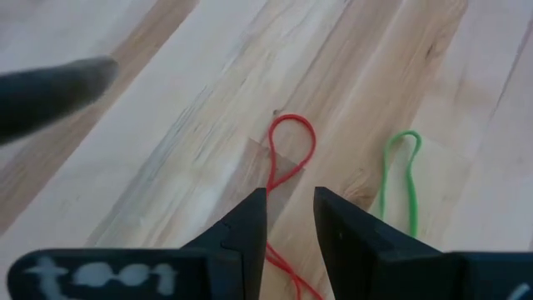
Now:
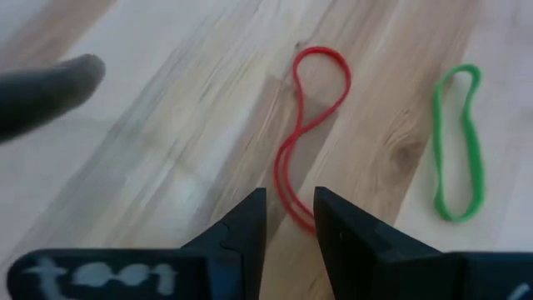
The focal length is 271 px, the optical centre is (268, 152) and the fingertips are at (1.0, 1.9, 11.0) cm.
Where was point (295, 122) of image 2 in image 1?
[268, 178]
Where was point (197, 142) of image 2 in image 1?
[191, 195]
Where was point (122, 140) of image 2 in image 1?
[137, 192]
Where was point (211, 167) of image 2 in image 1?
[201, 214]
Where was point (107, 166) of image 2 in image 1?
[127, 213]
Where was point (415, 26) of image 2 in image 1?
[371, 96]
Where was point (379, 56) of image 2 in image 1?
[340, 122]
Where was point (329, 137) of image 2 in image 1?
[296, 190]
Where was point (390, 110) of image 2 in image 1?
[346, 168]
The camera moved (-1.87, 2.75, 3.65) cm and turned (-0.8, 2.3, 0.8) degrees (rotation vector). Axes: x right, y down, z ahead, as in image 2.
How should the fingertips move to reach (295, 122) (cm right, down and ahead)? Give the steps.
Same point in image 1: (268, 178)
Lens distortion: small
Corrected for the turn = (268, 178) rotated by (0.8, -2.3, -0.8) degrees = (257, 174)
Disparity in y = 174 - 122 = 52 px
Pixels from centre = 174 - 152 = 22 px
Depth = (focal length * move down - pixels from centre * move ahead) / disparity = (271 * 2.75 - 22 * 3.65) / 52 = (745.25 - 80.3) / 52 = 664.95 / 52 = 12.8 cm
Right of the camera = (x - centre x) * depth / focal length = (295 - 268) * 12.8 / 271 = 1.3 cm
Down from the camera = (y - centre y) * depth / focal length = (122 - 152) * 12.8 / 271 = -1.4 cm
Offset = (right, down, depth) - fingertips = (1.3, -1.4, 12.8) - (1.0, 1.9, 11.0) = (0.3, -3.3, 1.8) cm
Would the fingertips close on that exact spot? no
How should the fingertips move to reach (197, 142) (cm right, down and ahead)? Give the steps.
Same point in image 1: (191, 195)
Lens distortion: small
Corrected for the turn = (191, 195) rotated by (0.8, -2.3, -0.8) degrees = (180, 193)
Disparity in y = 193 - 142 = 51 px
Pixels from centre = 193 - 152 = 41 px
Depth = (focal length * move down - pixels from centre * move ahead) / disparity = (271 * 2.75 - 41 * 3.65) / 51 = (745.25 - 149.65) / 51 = 595.6 / 51 = 11.7 cm
Right of the camera = (x - centre x) * depth / focal length = (197 - 268) * 11.7 / 271 = -3.1 cm
Down from the camera = (y - centre y) * depth / focal length = (142 - 152) * 11.7 / 271 = -0.4 cm
Offset = (right, down, depth) - fingertips = (-3.1, -0.4, 11.7) - (1.0, 1.9, 11.0) = (-4.1, -2.3, 0.7) cm
Would the fingertips close on that exact spot? no
